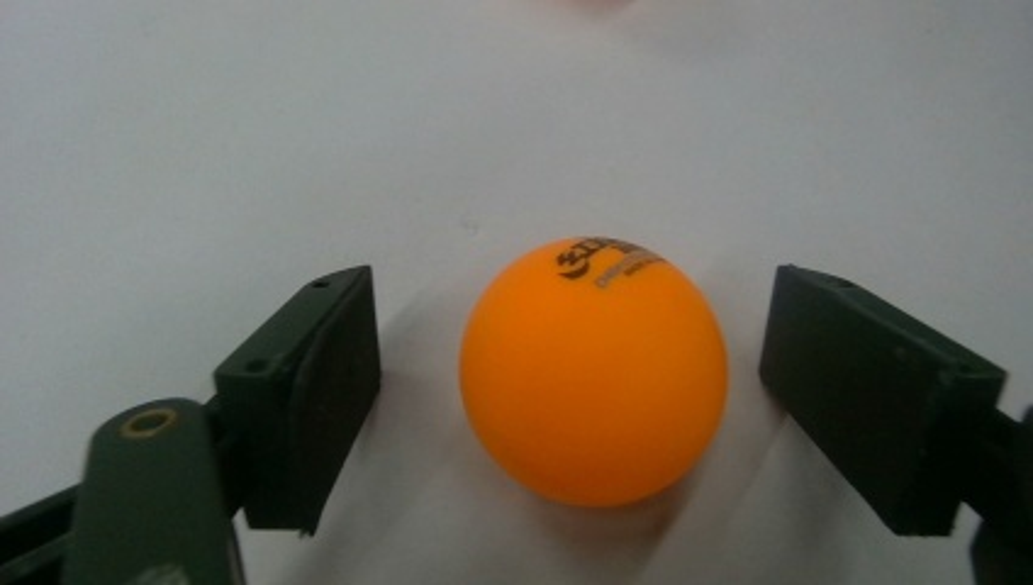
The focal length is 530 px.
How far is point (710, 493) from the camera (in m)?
0.092
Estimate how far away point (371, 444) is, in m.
0.097
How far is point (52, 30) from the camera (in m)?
0.152
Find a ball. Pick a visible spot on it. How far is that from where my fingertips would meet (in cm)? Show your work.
Where the fingertips would meet: at (563, 302), depth ≈ 11.2 cm
Ball: at (595, 371), depth ≈ 6.6 cm
Forward = object depth − fingertip depth = 6.6 − 11.2 = -4.6 cm
Right of the fingertips ≈ 0.0 cm
Down from the fingertips ≈ 0.8 cm
Total distance = √(forward² + right² + down²) = √((-4.6)² + 0.0² + 0.8²) = 4.7 cm
